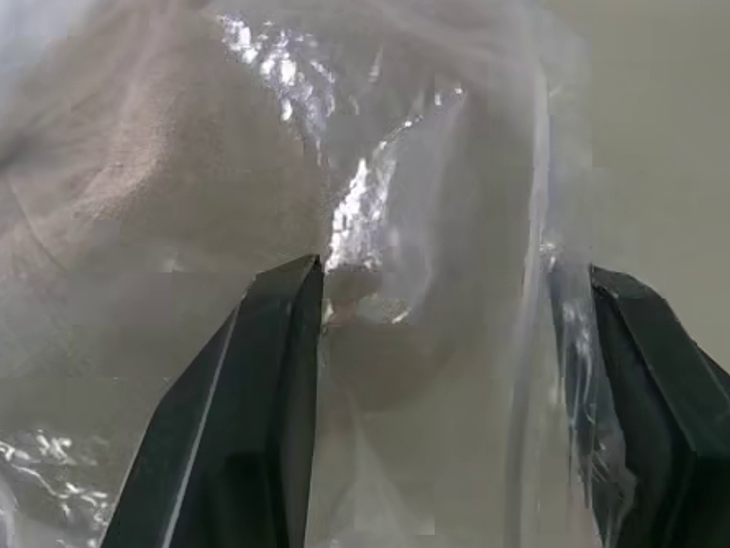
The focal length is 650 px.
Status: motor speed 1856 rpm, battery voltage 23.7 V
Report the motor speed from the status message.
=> 1856 rpm
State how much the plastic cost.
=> Can't tell its price from a photo
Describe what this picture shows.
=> A close-up of two dark gripper fingers against crinkled, shiny clear plastic, with a blurry brownish area at the upper left and a plain greyish-beige surface at the right.
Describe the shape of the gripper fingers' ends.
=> Tapered, with angular edges
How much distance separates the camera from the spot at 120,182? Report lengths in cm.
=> 11.1 cm
